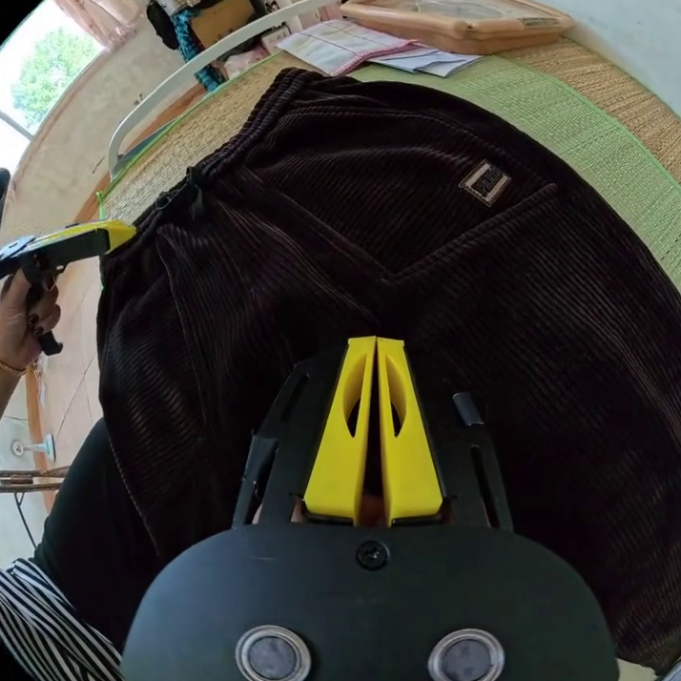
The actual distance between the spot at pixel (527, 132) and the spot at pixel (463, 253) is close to 19.7 cm.
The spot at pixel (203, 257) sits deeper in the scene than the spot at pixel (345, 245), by 3.1 cm.
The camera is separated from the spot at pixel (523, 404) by 15.1 cm.
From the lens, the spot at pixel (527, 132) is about 19.2 cm away.
